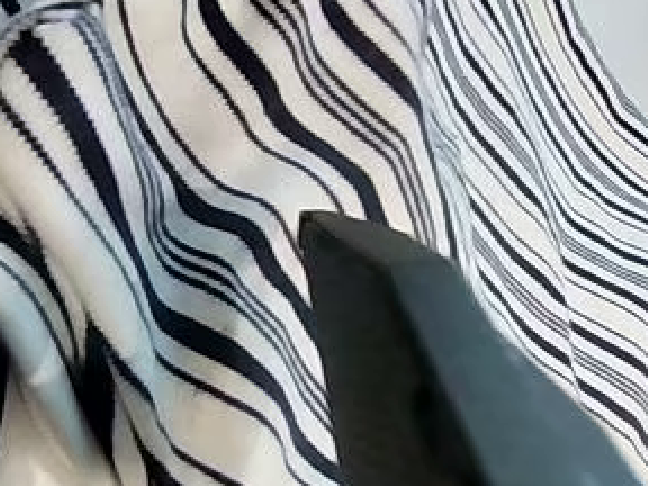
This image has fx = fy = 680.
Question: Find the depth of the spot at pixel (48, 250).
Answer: approx. 8.0 cm

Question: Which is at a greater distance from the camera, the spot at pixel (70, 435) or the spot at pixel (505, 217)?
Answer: the spot at pixel (505, 217)

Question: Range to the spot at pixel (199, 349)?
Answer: approx. 10.3 cm

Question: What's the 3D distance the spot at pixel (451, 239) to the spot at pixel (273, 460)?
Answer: approx. 8.5 cm

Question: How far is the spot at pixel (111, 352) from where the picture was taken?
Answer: approx. 8.9 cm

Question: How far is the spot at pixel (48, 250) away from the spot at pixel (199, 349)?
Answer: approx. 3.1 cm

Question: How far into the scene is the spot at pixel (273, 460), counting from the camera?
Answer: approx. 10.8 cm

